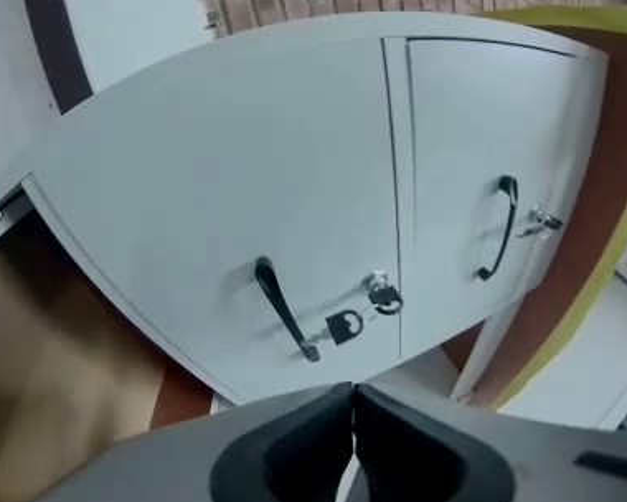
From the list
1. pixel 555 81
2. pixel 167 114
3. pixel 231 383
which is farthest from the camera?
pixel 231 383

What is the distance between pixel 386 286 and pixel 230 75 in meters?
0.154

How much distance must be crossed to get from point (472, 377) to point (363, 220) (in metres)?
0.638

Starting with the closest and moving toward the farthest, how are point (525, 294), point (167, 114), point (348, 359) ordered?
point (167, 114)
point (348, 359)
point (525, 294)

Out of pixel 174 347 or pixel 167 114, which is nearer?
pixel 167 114

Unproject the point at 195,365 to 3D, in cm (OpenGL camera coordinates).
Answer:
(-9.5, -8.9, -18.1)

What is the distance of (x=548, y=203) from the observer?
0.193 metres

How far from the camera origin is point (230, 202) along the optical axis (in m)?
0.121

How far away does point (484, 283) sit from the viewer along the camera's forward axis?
23.5cm

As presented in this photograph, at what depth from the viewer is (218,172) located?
112 millimetres

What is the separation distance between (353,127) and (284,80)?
4.0cm

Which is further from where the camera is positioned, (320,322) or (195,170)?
(320,322)

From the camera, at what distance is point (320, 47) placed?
0.091 metres

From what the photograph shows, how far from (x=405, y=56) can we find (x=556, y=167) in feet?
0.652

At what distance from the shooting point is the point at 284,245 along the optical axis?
143 mm

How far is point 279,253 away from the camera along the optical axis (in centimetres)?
14.5

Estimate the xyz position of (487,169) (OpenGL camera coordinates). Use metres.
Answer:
(0.123, 0.061, -0.149)

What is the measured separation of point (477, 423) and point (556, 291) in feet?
1.237

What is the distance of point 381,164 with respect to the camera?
13.0 centimetres

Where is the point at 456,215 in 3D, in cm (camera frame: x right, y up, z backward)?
(10.5, 2.8, -16.6)

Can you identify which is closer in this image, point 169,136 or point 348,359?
point 169,136

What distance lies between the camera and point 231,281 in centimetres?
14.7

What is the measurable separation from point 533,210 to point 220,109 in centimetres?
27.1
